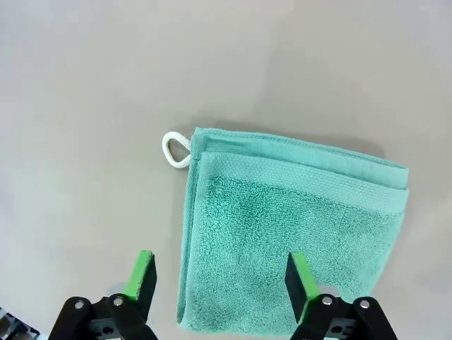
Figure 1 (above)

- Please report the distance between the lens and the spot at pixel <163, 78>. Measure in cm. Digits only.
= 18.7
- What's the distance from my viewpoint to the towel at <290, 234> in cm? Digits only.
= 18.2
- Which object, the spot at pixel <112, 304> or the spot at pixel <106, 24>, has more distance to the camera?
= spot at pixel <106, 24>
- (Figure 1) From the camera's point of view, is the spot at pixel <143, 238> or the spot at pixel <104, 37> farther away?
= spot at pixel <143, 238>
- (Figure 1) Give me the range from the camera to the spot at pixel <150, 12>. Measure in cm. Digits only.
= 17.3
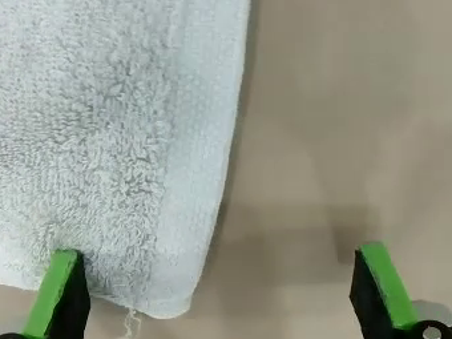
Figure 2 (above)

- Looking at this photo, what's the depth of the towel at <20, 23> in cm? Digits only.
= 11.6
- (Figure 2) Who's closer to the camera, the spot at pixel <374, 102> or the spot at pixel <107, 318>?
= spot at pixel <374, 102>
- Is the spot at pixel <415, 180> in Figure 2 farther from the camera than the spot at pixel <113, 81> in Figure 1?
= No.
